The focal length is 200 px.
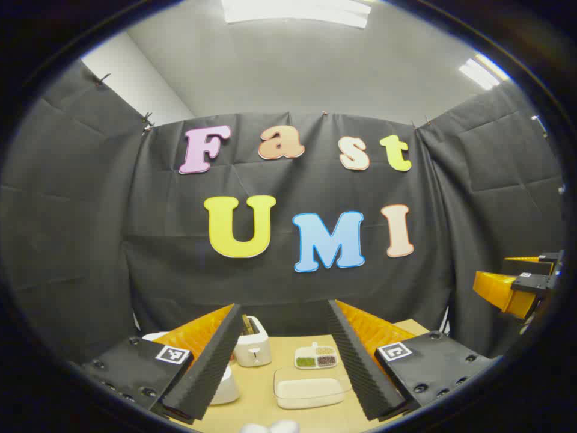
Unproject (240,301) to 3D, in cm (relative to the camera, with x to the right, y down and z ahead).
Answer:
(-24.6, 49.7, 87.7)

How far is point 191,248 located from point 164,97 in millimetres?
2293

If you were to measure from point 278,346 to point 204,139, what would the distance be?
1340mm

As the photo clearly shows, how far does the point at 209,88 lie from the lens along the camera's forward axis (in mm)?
1861

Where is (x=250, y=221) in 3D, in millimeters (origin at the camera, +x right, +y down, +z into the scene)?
(-186, 25, 936)

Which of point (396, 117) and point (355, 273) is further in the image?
point (396, 117)

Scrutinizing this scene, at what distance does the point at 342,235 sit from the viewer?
937mm

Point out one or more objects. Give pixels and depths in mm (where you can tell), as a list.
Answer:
- pale wooden table (258,391)
- shallow translucent rectangular tray (308,391)
- white two-slot toaster (253,349): 523 mm

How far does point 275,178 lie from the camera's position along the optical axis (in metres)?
0.97

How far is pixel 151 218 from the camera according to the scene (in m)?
0.89

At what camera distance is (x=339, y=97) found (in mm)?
1978

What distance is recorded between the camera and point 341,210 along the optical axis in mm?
960

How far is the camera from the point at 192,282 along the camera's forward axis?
34.02 inches

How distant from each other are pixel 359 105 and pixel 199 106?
88.92 inches

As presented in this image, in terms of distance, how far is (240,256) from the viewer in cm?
90.7

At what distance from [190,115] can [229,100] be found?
0.70 metres

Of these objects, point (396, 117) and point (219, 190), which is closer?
point (219, 190)

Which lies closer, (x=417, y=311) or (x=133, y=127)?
(x=417, y=311)
